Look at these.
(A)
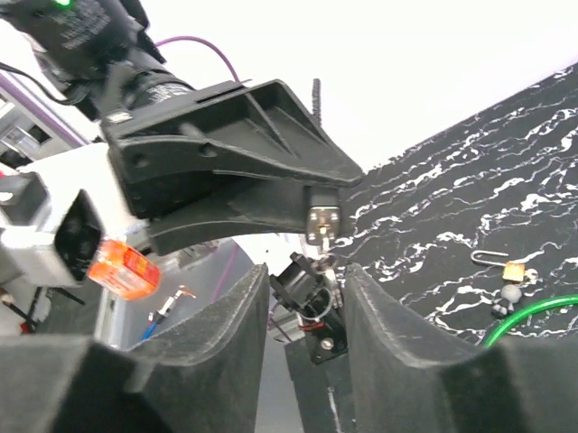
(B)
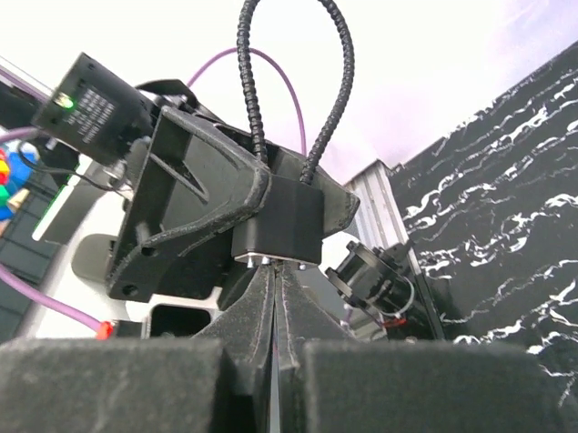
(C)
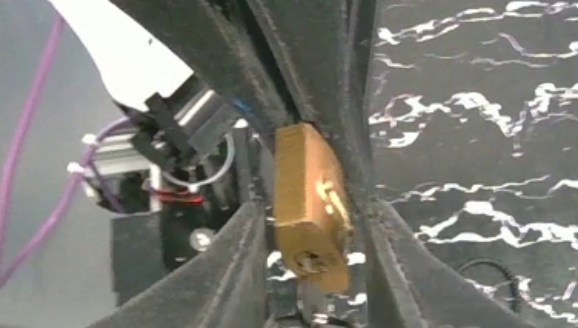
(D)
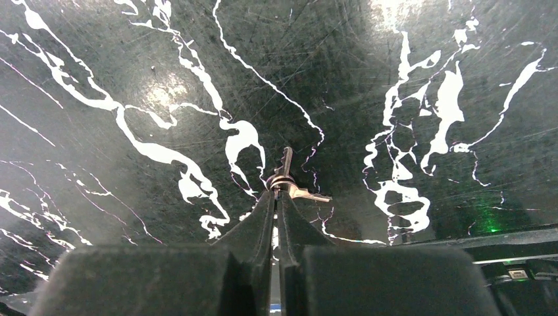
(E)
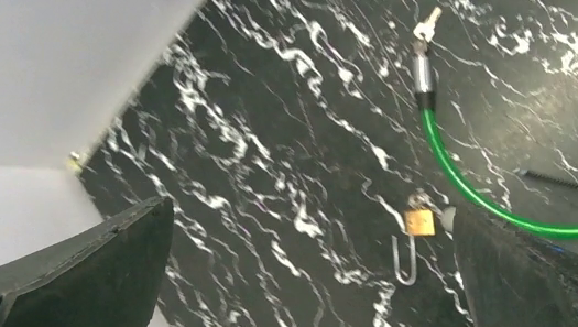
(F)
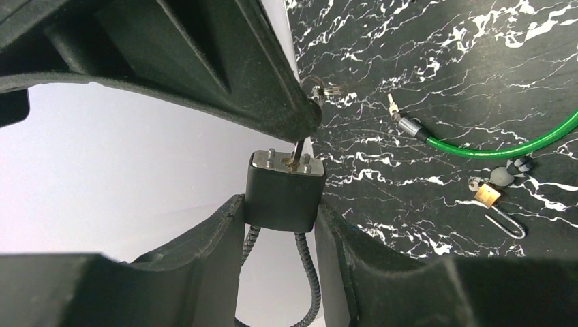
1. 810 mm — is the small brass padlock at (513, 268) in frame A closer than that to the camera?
yes
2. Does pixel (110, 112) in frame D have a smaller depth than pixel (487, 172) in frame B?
yes
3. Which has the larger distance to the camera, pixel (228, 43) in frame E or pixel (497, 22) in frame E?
pixel (228, 43) in frame E
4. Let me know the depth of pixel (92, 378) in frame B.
31 mm
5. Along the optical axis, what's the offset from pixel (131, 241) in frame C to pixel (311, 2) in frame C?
-447 mm
